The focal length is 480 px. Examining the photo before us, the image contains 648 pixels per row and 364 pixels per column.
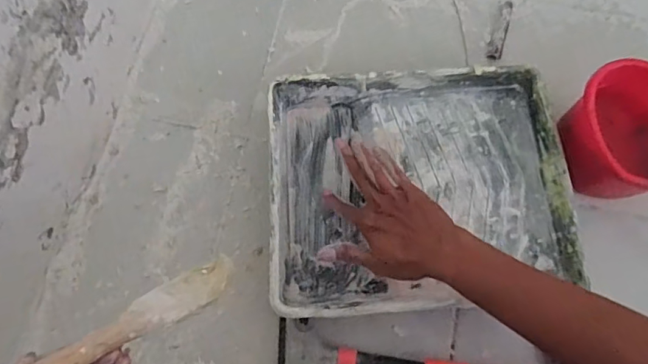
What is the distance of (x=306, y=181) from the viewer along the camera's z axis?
0.62m

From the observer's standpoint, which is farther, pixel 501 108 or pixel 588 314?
pixel 501 108

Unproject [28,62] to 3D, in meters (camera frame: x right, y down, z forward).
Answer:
(-0.294, -0.120, 0.466)

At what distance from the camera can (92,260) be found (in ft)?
1.95

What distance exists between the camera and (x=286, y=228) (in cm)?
60.4

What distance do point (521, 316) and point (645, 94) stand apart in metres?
0.33

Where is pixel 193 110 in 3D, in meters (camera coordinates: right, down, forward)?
(-0.178, -0.099, 0.645)

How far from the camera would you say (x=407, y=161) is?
0.61m

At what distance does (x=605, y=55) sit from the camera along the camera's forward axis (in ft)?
2.35

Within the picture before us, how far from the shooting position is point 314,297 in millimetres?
581

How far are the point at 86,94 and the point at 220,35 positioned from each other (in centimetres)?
20.2

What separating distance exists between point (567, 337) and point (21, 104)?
1.763 ft

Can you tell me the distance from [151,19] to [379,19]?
0.33m

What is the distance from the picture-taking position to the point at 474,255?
45.3 cm

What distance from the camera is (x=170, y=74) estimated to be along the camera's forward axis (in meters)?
0.66

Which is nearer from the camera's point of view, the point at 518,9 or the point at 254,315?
the point at 254,315

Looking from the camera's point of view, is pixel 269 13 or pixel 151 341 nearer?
pixel 151 341

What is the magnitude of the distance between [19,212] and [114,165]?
14.1cm

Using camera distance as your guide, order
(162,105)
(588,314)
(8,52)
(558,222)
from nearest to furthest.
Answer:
(588,314)
(8,52)
(558,222)
(162,105)

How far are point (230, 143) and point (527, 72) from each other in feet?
1.27

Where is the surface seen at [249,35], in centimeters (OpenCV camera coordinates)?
(-10.8, -21.2, 67.7)

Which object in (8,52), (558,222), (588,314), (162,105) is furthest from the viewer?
(162,105)

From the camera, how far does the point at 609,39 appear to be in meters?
0.72
